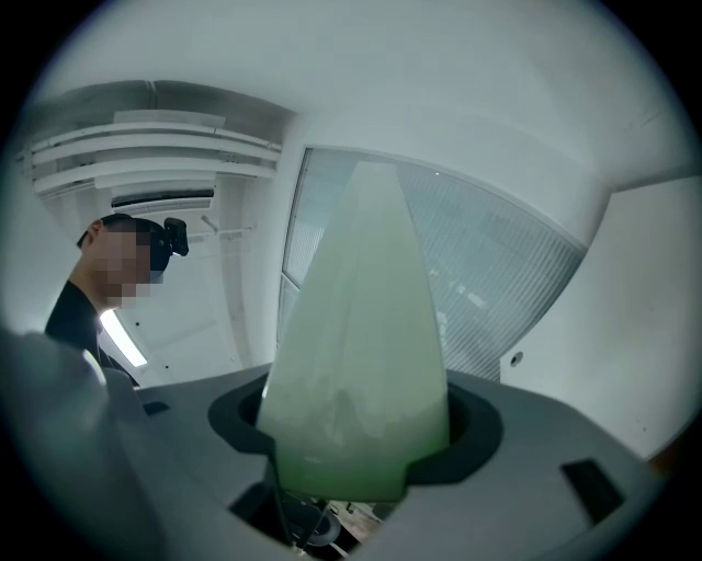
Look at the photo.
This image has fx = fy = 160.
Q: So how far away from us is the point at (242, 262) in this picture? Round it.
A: The point at (242, 262) sits about 211 cm away.
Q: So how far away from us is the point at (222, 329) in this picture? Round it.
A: The point at (222, 329) sits about 230 cm away.
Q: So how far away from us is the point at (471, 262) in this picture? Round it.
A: The point at (471, 262) sits about 58 cm away.
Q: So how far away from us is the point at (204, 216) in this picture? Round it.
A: The point at (204, 216) sits about 144 cm away.
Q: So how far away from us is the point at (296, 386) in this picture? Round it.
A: The point at (296, 386) sits about 7 cm away.
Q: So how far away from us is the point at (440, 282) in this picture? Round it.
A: The point at (440, 282) sits about 68 cm away.
